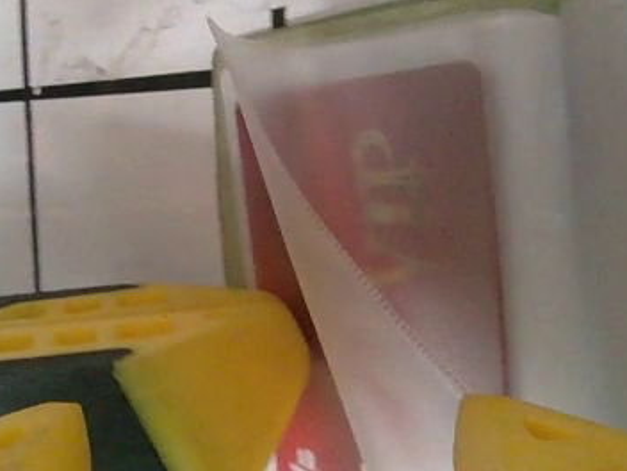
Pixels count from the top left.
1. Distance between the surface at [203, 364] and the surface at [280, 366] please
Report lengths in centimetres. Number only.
1.9
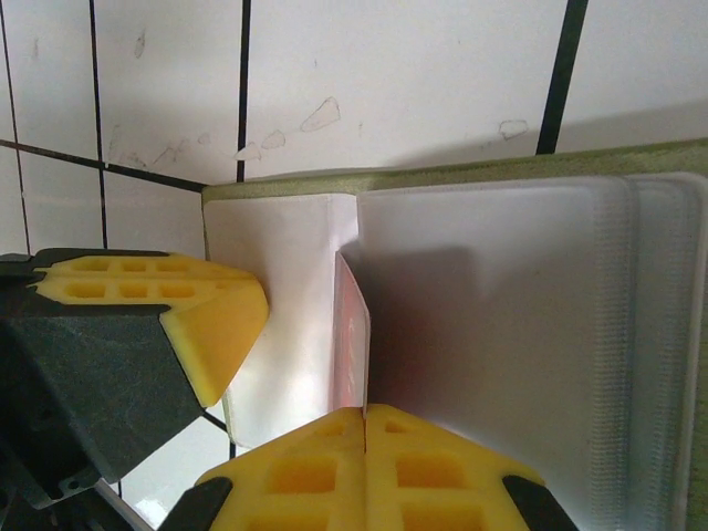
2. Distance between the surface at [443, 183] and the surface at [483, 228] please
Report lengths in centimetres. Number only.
2.1
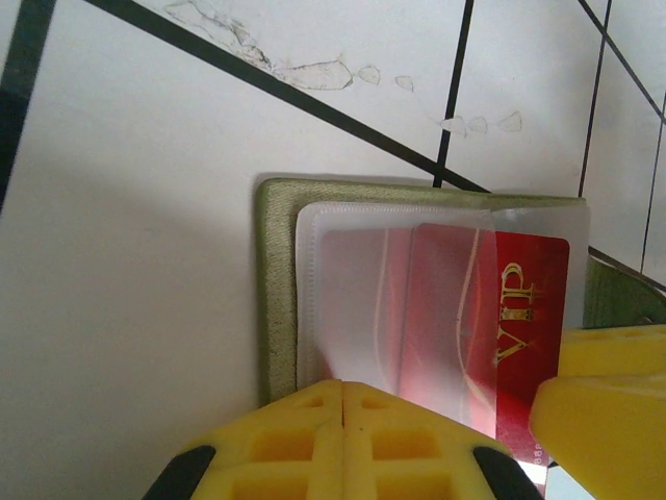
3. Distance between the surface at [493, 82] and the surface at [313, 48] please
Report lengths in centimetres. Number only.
7.5
